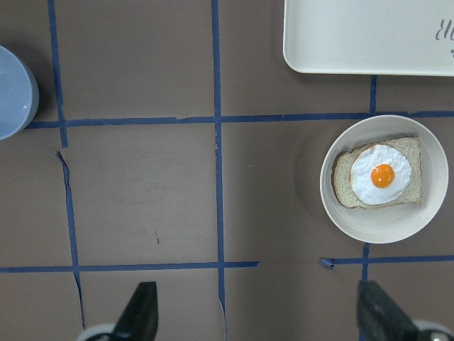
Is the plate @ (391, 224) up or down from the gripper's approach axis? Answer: down
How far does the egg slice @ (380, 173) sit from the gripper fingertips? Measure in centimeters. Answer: 40.2
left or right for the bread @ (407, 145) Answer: right
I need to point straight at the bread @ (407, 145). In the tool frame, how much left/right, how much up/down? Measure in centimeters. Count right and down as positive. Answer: (25.7, -5.8)
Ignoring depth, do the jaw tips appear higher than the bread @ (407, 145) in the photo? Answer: no
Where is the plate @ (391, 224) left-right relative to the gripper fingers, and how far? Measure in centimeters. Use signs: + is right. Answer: 24.8
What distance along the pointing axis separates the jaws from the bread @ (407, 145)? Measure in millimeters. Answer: 352
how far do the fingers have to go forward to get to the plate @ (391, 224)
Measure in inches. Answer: 14.4
